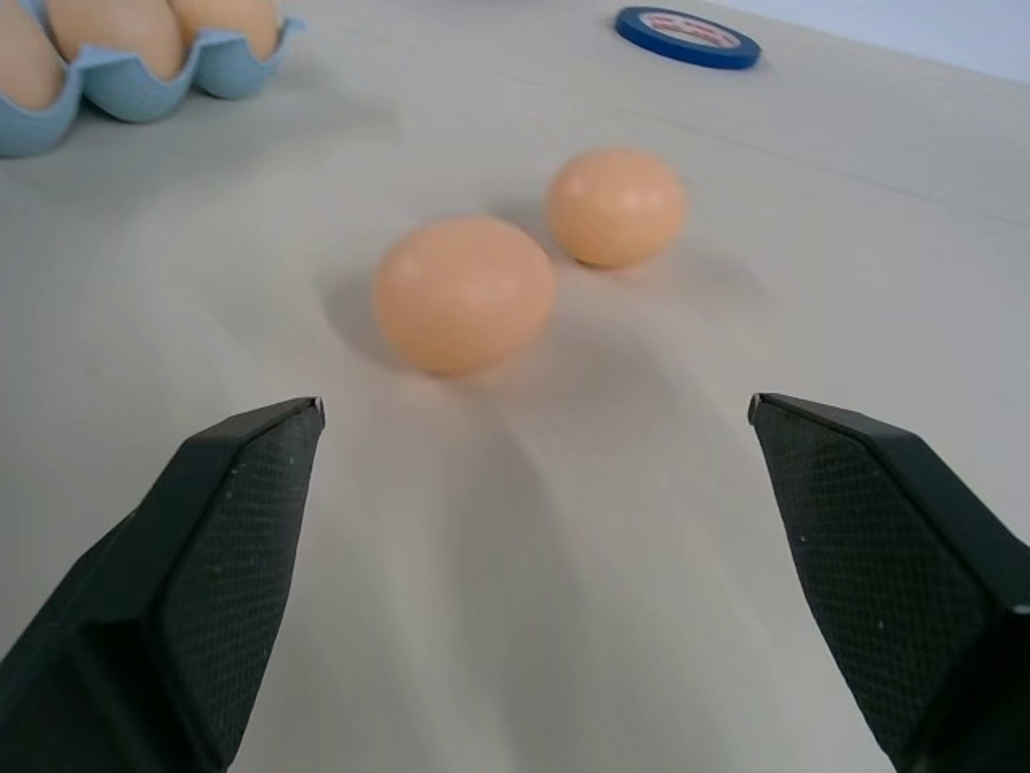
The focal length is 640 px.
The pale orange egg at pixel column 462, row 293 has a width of 50mm.
